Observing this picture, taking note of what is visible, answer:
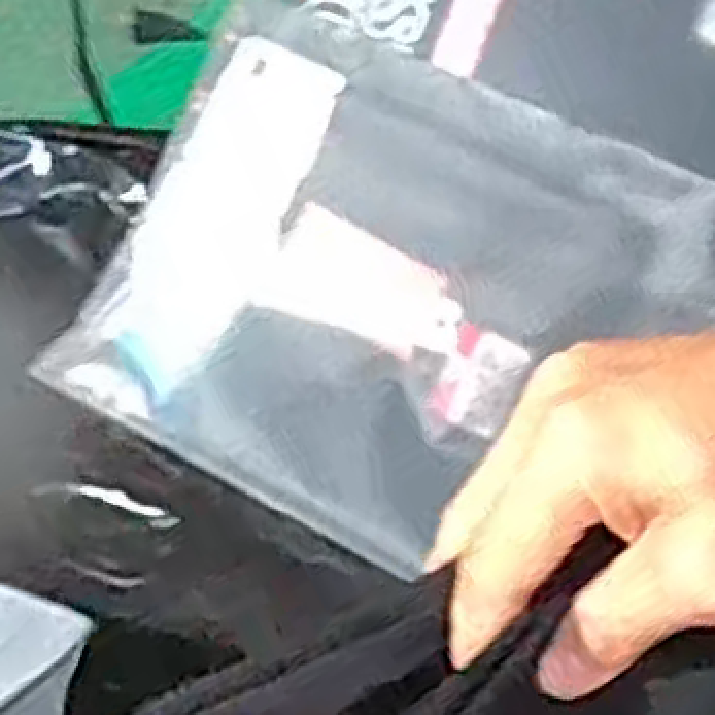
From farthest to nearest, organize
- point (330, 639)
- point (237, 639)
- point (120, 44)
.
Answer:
point (120, 44), point (237, 639), point (330, 639)

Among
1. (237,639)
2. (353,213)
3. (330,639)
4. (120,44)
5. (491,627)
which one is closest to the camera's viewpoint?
(491,627)

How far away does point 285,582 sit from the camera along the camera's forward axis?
0.65 metres

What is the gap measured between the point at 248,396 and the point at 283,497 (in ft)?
0.20

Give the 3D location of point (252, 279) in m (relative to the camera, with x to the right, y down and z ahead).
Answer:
(-0.057, -0.043, 0.729)

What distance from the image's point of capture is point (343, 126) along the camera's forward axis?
0.71m

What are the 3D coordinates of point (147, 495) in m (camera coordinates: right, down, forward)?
(-0.107, 0.070, 0.702)

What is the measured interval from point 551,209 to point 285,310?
162 millimetres

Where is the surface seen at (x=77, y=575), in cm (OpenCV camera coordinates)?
(-13.7, 10.7, 68.1)

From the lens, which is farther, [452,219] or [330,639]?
[452,219]

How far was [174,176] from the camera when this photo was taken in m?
0.75

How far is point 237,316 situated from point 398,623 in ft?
1.23

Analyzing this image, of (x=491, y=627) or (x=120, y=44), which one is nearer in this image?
(x=491, y=627)

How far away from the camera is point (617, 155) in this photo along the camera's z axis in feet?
2.10

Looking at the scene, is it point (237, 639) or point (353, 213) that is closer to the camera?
point (237, 639)

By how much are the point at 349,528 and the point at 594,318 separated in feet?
0.53

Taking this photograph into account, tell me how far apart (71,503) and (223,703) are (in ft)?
1.10

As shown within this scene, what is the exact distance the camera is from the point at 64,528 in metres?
0.70

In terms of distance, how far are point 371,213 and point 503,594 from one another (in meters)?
0.39

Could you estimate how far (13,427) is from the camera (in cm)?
73.4

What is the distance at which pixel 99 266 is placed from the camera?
0.79 metres

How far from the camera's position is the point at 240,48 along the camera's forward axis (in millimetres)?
739

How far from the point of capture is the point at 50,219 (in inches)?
31.71
